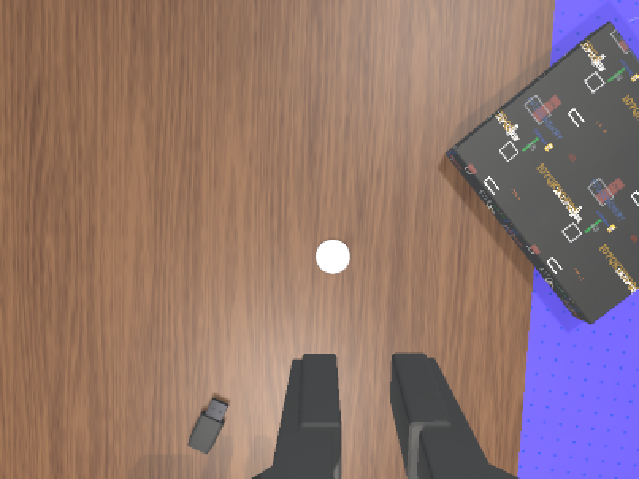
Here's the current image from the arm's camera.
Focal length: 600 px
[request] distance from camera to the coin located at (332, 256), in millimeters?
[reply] 397 millimeters
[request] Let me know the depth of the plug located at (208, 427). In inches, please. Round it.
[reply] 16 inches
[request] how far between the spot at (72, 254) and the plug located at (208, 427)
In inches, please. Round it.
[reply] 6 inches
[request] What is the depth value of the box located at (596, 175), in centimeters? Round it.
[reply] 36 centimeters
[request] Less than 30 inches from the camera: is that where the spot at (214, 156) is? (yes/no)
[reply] yes
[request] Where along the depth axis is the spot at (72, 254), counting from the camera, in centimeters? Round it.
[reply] 40 centimeters
